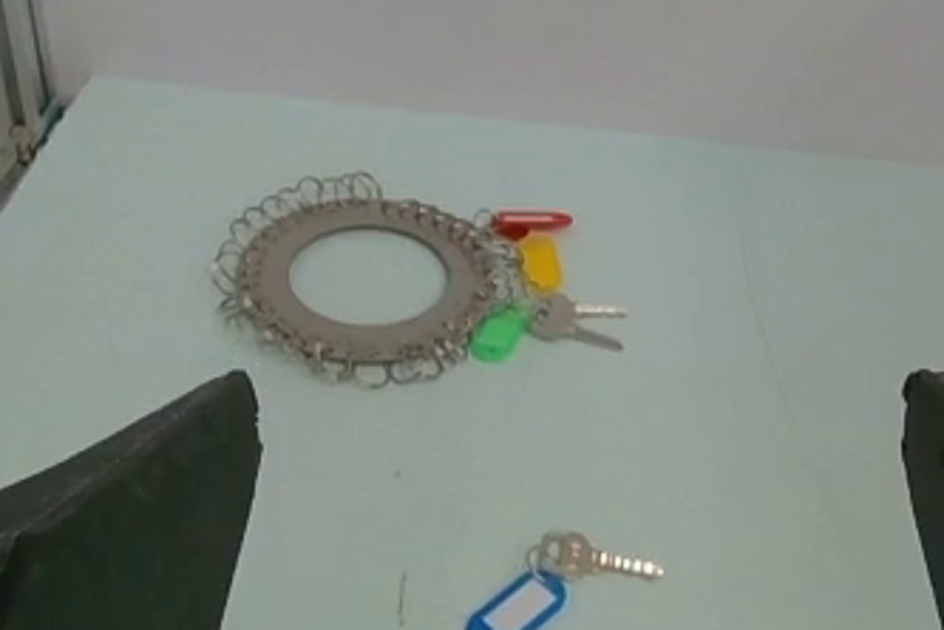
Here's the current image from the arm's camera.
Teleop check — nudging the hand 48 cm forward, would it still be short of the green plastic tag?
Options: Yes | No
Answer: No
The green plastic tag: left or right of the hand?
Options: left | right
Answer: left
